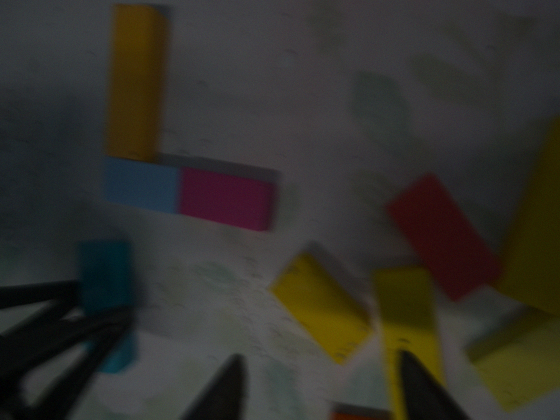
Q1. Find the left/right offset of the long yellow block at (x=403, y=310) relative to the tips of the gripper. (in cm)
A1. 4.9 centimeters to the right

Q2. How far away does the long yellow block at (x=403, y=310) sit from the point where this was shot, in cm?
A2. ~13.6 centimeters

